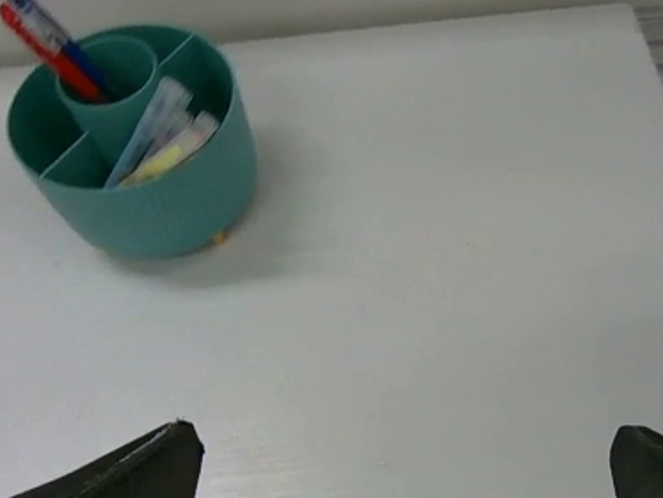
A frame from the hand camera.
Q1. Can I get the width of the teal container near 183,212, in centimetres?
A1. Around 14.0cm

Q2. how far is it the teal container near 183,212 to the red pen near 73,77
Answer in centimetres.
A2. Around 10.3cm

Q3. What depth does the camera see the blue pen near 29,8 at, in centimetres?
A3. Around 40.1cm

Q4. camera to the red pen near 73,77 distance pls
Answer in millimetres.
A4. Around 427mm

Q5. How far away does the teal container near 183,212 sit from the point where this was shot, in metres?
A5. Around 0.451m

